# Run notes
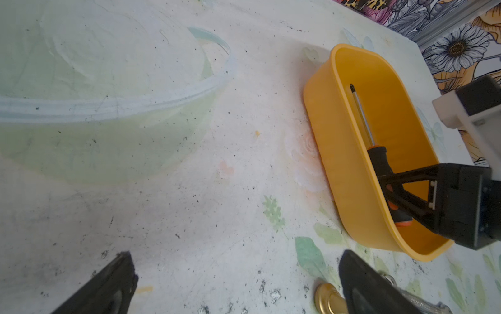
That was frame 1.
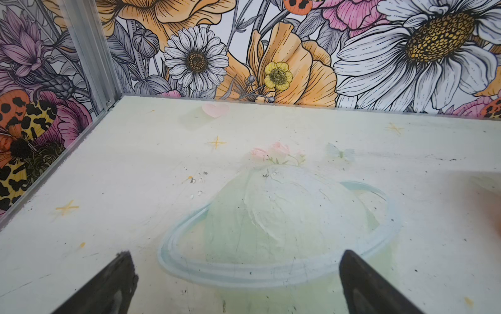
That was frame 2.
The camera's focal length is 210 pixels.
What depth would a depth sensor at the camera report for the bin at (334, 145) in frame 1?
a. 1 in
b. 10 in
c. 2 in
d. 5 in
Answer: b
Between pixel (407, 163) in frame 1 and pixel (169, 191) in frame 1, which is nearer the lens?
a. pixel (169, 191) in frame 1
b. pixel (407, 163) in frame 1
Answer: a
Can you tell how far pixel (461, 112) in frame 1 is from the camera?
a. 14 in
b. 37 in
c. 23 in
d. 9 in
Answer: d
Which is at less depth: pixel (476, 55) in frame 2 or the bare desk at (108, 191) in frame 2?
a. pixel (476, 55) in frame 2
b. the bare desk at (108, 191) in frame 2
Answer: b
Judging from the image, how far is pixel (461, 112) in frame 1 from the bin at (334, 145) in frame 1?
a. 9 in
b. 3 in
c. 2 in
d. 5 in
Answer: d
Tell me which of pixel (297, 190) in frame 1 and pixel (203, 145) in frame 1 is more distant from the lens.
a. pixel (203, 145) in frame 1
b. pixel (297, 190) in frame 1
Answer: b
